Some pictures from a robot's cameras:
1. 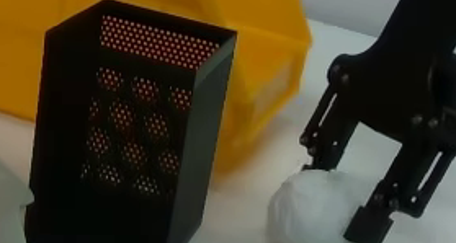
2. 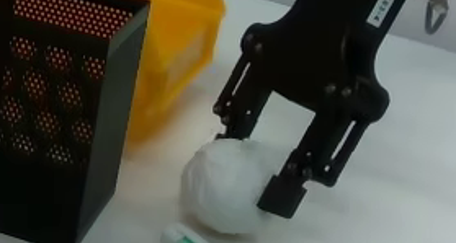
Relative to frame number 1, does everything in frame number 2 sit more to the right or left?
left
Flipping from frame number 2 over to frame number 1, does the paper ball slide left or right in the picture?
right
